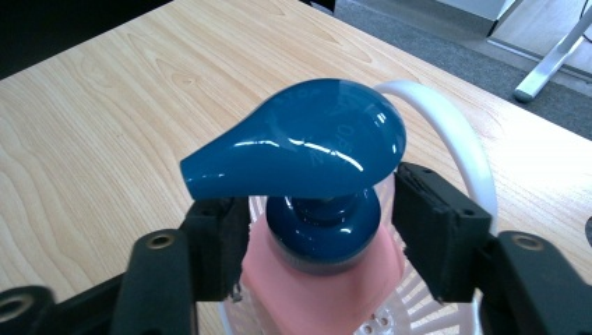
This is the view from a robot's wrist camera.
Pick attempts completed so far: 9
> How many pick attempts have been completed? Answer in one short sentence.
9 pick attempts have been completed.
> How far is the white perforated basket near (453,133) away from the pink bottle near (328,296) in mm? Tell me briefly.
Looks like 68mm.
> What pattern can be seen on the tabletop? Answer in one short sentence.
The tabletop has a light wood grain pattern.
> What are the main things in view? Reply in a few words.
Pump bottle, basket, table, gripper fingers, carpet
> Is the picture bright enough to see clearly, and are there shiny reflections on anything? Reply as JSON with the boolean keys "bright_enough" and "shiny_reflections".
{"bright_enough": true, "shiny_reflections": true}
